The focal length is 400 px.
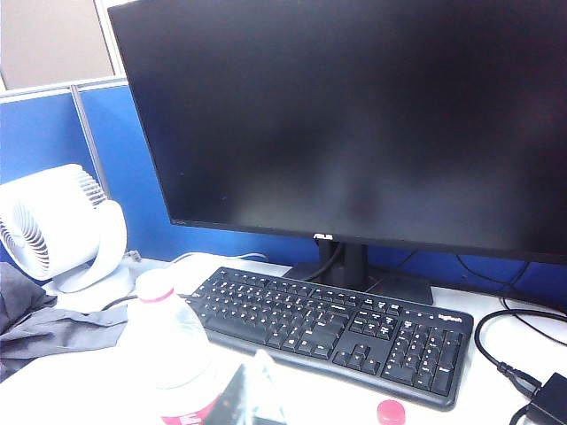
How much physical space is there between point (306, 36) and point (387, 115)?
0.13m

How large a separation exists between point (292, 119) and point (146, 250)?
668mm

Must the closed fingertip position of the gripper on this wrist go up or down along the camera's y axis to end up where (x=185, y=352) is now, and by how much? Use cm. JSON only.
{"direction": "down", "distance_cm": 9.1}

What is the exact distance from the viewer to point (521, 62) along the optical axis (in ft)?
1.29

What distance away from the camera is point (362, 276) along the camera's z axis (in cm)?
64.9

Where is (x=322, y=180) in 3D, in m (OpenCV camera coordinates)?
(0.047, -0.042, 0.550)

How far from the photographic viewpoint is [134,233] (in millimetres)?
1039

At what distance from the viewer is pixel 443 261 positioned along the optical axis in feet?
2.20

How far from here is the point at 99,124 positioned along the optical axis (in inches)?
37.10

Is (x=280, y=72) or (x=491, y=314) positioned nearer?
(x=280, y=72)

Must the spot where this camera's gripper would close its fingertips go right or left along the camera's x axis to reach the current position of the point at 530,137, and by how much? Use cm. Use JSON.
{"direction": "right", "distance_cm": 25.7}

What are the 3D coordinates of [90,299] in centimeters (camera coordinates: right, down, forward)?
(-38.7, 17.3, 79.2)

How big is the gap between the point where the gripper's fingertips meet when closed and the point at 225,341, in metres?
0.54

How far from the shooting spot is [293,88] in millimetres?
513

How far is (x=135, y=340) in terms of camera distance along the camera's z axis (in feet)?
1.20

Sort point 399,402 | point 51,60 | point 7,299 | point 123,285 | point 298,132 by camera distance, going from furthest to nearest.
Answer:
1. point 51,60
2. point 123,285
3. point 7,299
4. point 298,132
5. point 399,402

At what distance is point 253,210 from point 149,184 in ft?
1.34

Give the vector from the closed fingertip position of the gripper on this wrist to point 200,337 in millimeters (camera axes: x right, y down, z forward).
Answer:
(-74, 83, 286)

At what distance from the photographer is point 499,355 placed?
20.51 inches

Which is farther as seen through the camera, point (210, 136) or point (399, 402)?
point (210, 136)

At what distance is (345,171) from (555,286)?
0.37 metres

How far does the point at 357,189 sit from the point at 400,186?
56 mm

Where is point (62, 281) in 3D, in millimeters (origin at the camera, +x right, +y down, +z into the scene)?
(-460, 142, 824)

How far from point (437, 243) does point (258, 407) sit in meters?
0.47

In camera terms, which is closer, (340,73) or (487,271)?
(340,73)

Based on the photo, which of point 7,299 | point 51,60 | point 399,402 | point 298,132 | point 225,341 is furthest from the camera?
point 51,60

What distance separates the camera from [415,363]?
0.49m
